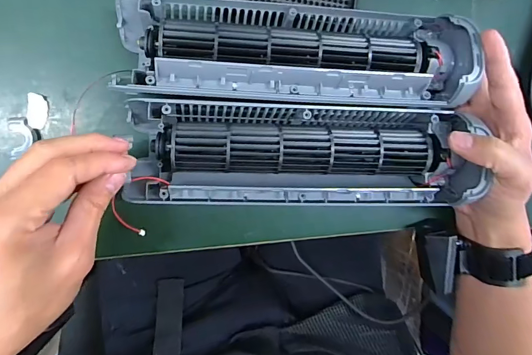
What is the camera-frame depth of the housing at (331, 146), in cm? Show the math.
Edge pixels: (128, 121), (489, 132)
True span across the line of sight ≈ 32.0 cm
Apparent span = √((489 − 128)² + (132 − 121)²) = 361 px
Focal length ≈ 360 px
Depth = focal length × true span / apparent span = 360 × 32.0 / 361 = 31.9 cm
